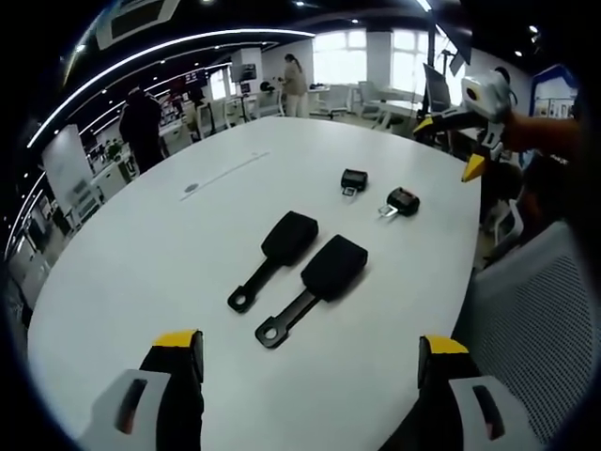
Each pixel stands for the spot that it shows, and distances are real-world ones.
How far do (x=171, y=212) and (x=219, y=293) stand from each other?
272 millimetres

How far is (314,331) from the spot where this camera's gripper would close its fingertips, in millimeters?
94

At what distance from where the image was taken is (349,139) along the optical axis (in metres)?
0.584

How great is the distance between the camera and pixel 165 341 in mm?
76

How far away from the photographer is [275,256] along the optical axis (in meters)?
0.248

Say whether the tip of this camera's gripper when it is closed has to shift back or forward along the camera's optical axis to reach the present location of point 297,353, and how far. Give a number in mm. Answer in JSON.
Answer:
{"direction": "forward", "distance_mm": 69}

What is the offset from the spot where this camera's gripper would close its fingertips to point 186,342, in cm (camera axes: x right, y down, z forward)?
(-6.8, -0.5, -3.5)

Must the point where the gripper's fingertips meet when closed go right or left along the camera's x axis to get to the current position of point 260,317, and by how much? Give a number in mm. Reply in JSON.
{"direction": "left", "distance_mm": 60}

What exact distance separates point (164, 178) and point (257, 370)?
646mm

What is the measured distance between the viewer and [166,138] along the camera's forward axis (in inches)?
94.45

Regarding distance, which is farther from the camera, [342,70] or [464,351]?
[342,70]

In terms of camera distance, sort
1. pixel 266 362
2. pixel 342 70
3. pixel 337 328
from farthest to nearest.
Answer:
1. pixel 342 70
2. pixel 337 328
3. pixel 266 362

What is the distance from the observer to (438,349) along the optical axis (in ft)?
0.250

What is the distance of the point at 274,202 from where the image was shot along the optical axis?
0.360m

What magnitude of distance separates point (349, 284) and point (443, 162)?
0.536m

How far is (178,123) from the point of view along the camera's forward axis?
100.22 inches

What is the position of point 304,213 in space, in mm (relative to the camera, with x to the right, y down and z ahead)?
(-8, -45, 332)

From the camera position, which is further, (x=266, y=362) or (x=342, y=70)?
(x=342, y=70)

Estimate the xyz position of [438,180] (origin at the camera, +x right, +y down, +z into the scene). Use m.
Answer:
(0.318, -0.147, 0.403)

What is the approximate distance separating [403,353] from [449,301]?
0.098m

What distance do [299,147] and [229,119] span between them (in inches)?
139.76

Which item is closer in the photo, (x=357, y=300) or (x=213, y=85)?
(x=357, y=300)

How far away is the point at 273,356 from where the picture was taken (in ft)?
0.600

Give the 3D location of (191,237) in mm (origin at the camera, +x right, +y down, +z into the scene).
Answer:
(-211, -6, 313)

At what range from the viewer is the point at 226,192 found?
15.78 inches

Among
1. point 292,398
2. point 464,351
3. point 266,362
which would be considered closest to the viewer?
point 464,351

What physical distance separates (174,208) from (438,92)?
138.8cm
